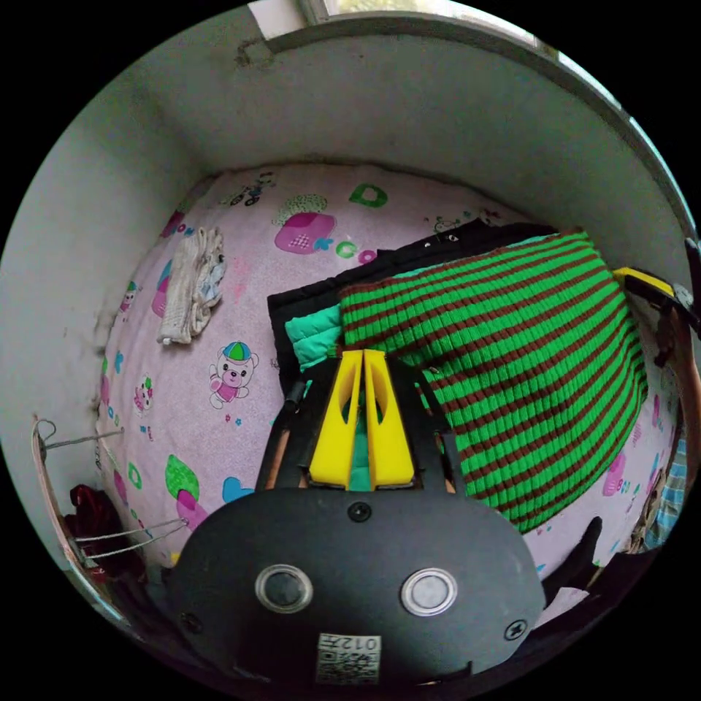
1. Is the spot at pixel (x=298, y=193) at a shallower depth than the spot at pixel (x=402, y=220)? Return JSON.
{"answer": false}
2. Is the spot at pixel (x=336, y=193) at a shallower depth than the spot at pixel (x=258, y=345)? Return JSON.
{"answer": false}
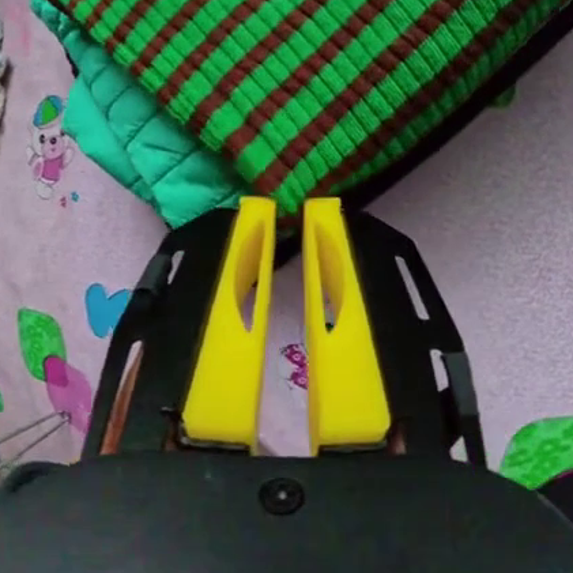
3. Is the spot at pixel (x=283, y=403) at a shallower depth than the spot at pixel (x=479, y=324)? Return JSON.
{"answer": false}
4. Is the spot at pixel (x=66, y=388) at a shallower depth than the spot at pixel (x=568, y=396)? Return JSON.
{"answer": false}
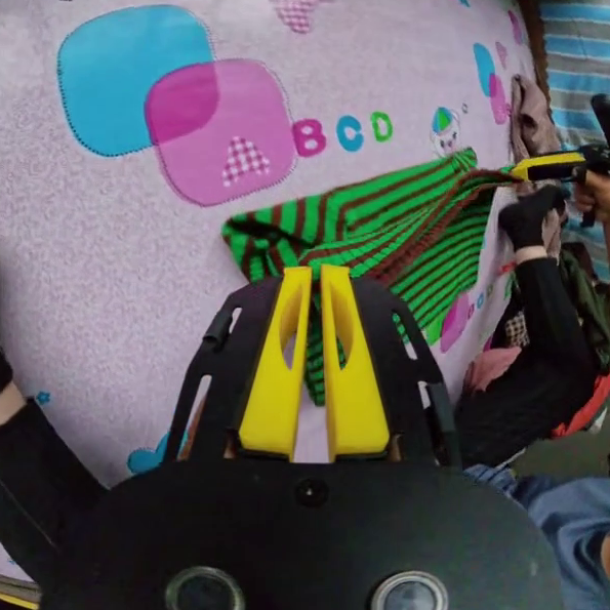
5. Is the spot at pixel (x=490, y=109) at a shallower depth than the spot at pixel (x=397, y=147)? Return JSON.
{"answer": false}
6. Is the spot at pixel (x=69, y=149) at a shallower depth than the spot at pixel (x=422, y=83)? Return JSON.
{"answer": true}
